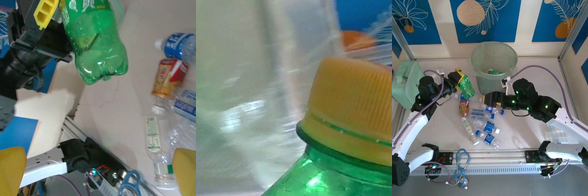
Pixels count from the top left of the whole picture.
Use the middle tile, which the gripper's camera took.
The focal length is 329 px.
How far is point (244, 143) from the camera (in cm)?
20.2
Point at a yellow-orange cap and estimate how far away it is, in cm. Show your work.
Pixel: (373, 116)
Endpoints: (360, 160), (387, 66)
Span in pixels = √((387 − 360)² + (160 − 66)²) = 98 px
Real span ≈ 2.2 cm
Depth = focal length × real span / span in pixels = 329 × 2.2 / 98 = 7.4 cm
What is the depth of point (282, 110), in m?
0.18
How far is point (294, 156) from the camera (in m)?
0.20
